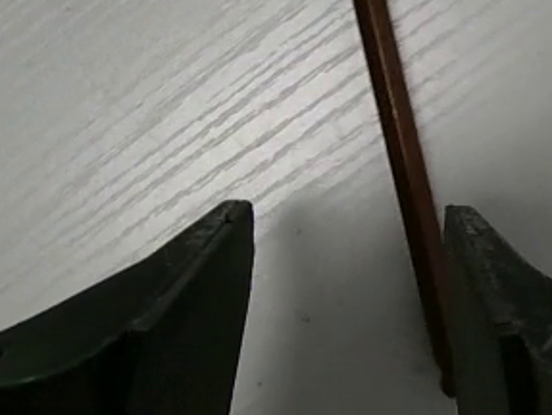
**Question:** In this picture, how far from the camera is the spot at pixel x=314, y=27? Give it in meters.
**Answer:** 0.175 m

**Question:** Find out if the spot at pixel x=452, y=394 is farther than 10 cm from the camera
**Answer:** yes

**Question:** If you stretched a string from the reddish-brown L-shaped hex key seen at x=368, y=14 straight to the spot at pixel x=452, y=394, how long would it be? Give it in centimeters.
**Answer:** 8.9 cm

